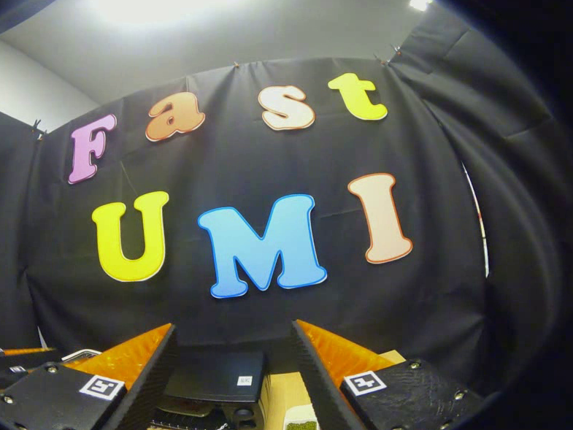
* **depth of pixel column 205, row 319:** 602 millimeters
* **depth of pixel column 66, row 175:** 617 millimeters
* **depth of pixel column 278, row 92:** 762 millimeters
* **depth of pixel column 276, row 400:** 453 millimeters
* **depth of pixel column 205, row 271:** 624 millimeters
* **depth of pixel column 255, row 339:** 608 millimeters
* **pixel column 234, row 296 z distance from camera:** 624 millimeters
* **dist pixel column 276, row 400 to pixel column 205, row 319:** 359 millimeters
